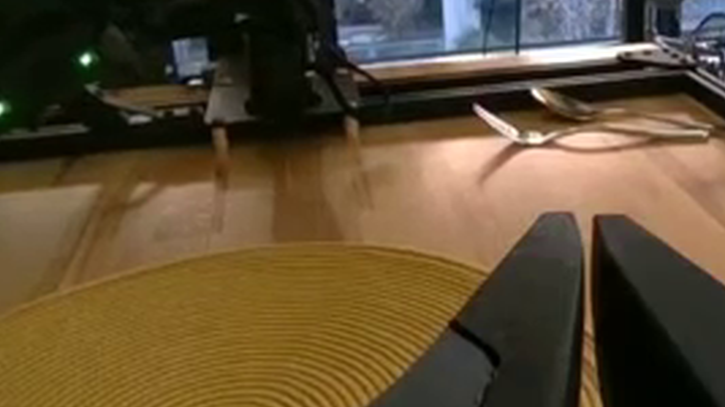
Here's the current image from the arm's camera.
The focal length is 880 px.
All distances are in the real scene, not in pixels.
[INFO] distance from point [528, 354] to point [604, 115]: 686 mm
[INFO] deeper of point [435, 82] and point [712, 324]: Point [435, 82]
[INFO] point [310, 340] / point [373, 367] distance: 41 mm
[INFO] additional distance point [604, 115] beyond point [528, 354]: 653 mm
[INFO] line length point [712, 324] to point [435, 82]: 741 mm
